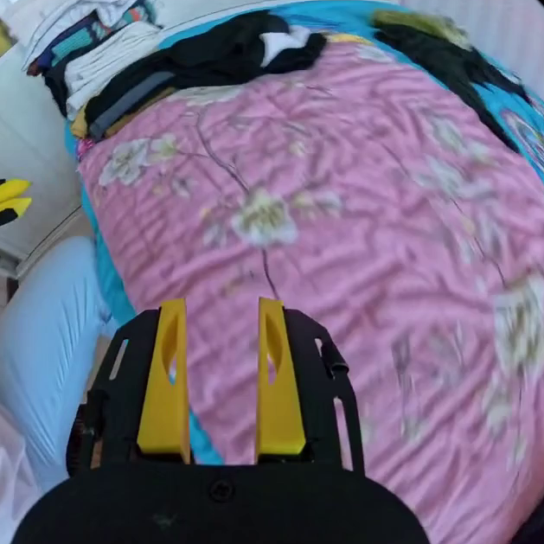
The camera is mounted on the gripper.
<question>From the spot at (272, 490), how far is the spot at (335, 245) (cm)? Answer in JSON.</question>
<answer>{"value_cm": 27.1}</answer>
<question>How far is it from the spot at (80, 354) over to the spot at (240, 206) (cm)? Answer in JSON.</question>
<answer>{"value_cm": 34.0}</answer>
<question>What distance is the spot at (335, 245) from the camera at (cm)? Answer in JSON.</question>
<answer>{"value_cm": 28.9}</answer>
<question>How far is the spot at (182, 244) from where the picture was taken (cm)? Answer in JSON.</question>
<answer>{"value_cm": 29.4}</answer>
